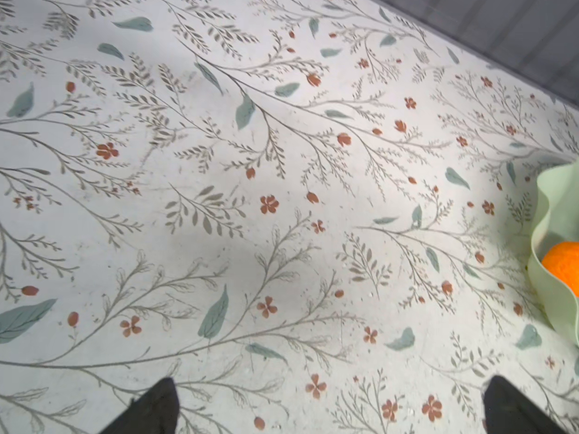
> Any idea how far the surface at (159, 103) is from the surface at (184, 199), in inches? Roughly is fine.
4in
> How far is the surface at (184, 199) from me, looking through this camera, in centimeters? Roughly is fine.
26cm
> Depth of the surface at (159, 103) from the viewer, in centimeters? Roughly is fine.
29cm
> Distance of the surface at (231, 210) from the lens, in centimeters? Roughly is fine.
26cm
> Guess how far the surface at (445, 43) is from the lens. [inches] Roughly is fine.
16in
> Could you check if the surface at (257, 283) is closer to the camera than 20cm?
No
